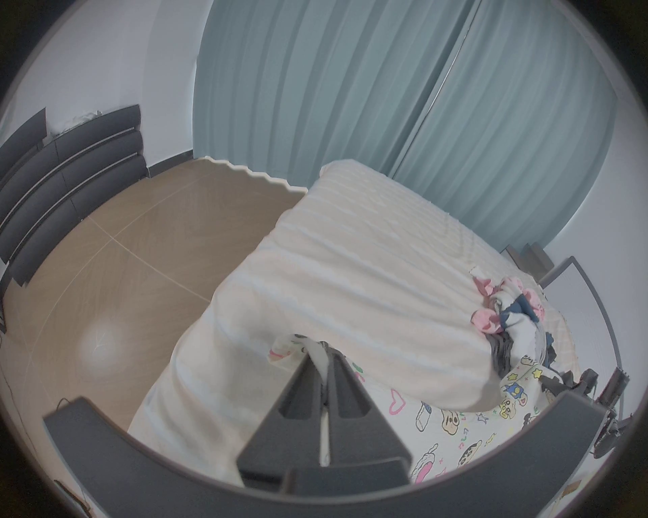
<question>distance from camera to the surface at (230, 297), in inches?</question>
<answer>8.6in</answer>
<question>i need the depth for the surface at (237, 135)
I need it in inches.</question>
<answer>42.3in</answer>
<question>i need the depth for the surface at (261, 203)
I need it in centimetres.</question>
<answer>106.2cm</answer>
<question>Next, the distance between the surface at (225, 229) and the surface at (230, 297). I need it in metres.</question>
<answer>0.751m</answer>
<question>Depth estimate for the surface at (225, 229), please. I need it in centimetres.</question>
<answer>83.2cm</answer>
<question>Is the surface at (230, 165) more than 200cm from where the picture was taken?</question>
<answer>no</answer>
